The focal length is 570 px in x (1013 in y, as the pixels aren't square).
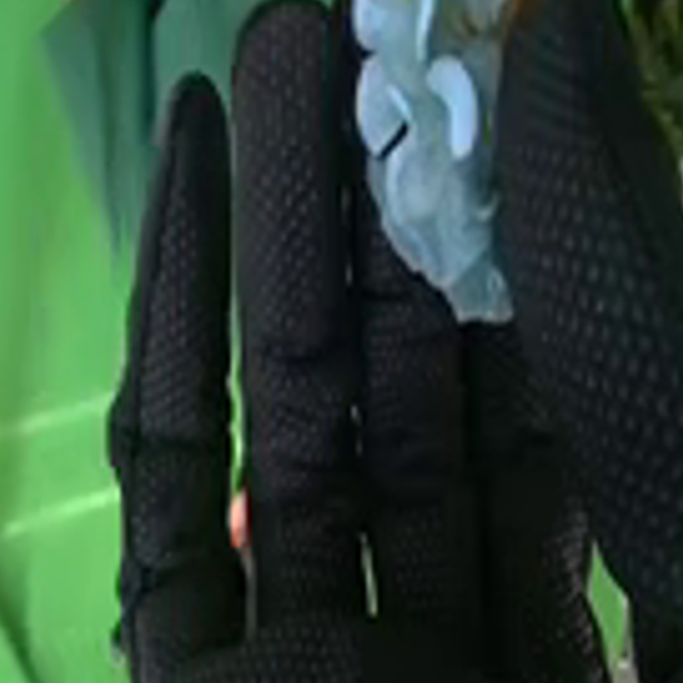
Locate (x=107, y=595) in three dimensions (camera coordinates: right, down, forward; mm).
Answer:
(-510, 314, 1250)

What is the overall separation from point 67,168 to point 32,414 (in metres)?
0.29

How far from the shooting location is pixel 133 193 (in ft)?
2.38

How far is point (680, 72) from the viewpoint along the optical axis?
291.4cm

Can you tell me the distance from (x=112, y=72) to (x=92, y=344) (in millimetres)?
579

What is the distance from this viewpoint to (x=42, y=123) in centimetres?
113.4

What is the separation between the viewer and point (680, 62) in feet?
9.54

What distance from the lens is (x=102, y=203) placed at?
0.74 meters

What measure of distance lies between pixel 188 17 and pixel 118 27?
8.9cm

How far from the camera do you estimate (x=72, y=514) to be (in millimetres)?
1215

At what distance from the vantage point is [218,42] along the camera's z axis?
0.68 meters

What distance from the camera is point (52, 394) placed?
1182 millimetres

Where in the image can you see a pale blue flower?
[434, 138]

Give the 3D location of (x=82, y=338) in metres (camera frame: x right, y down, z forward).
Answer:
(-0.530, -0.002, 1.188)
